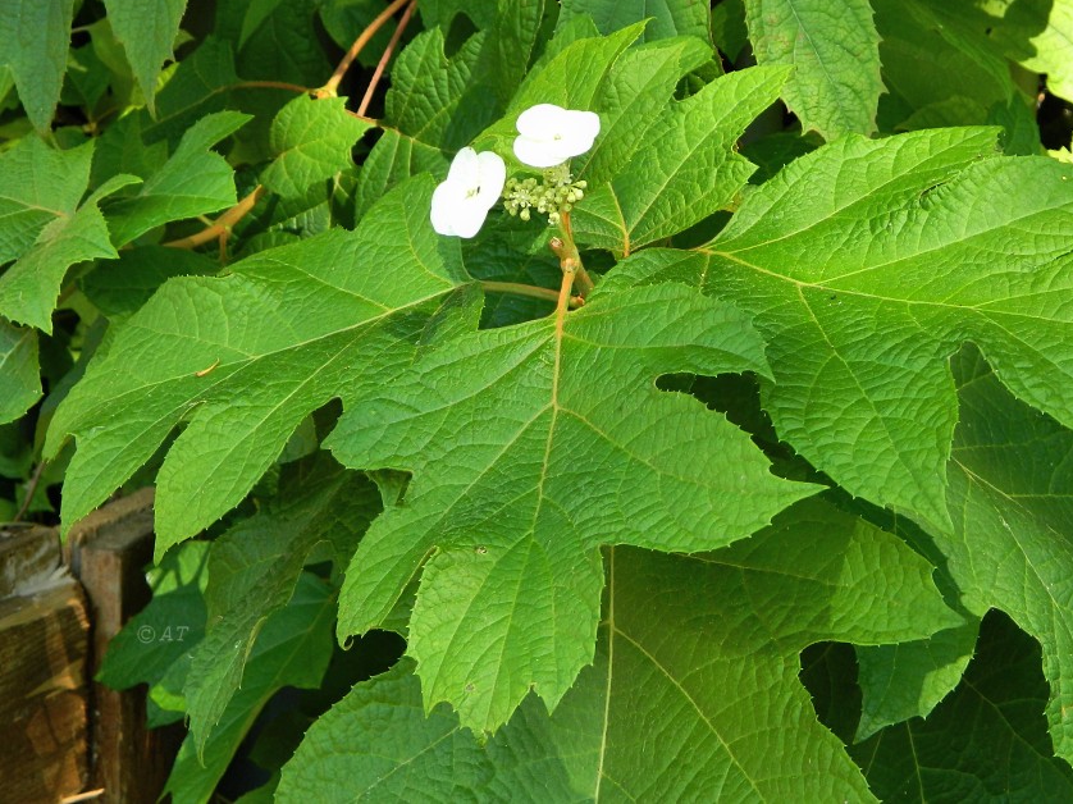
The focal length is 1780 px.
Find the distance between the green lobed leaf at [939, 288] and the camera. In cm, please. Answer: Looks like 58.9 centimeters.
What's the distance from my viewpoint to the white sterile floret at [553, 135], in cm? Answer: Roughly 60.0 centimeters.
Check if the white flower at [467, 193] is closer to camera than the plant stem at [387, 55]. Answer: Yes.
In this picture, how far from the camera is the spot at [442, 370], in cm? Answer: About 59.2 centimeters from the camera.
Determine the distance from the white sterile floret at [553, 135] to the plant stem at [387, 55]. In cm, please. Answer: That's roughly 28.5 centimeters.
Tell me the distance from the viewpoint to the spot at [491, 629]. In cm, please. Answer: 54.1 centimeters from the camera.
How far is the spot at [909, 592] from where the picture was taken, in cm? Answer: About 60.6 centimeters from the camera.
